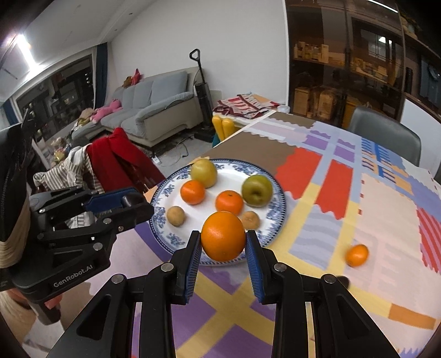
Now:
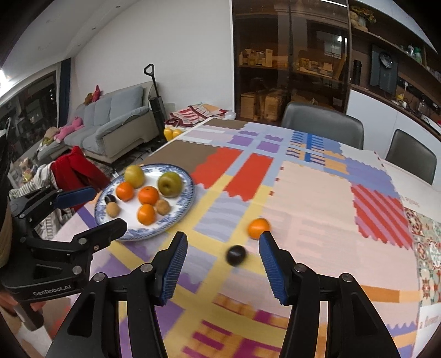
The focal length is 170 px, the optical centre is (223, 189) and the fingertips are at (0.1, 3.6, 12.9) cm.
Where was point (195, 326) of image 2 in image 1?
out of view
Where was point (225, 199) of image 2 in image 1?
[317, 215]
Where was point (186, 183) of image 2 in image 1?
[274, 191]
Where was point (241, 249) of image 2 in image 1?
[345, 281]
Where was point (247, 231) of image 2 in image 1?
[344, 257]
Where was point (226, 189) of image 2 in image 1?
[317, 202]
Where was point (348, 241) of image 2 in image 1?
[414, 269]
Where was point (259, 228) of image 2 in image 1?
[361, 256]
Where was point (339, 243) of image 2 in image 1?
[409, 271]
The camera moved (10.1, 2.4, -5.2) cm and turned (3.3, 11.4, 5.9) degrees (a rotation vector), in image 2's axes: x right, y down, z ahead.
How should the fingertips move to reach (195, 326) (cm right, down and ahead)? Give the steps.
In image 1: out of view, so can't triangulate
Estimated depth ≈ 15.1 cm
Right of the camera ≈ -3.2 cm
Down from the camera ≈ 16.1 cm
Offset = (right, down, depth) - fingertips = (-3.2, 16.1, 15.1) - (0.1, 3.6, 12.9) = (-3.3, 12.5, 2.2) cm
Between the fingers? no
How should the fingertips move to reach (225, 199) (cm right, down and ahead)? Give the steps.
In image 1: (317, 215)
Lens distortion: too large to triangulate
Estimated depth ≈ 31.3 cm
Right of the camera = (x - centre x) · depth / focal length = (225 - 223) · 31.3 / 170 = 0.4 cm
Down from the camera = (y - centre y) · depth / focal length = (199 - 189) · 31.3 / 170 = 1.8 cm
Offset = (right, down, depth) - fingertips = (0.4, 1.8, 31.3) - (0.1, 3.6, 12.9) = (0.3, -1.8, 18.4) cm
Between the fingers? no
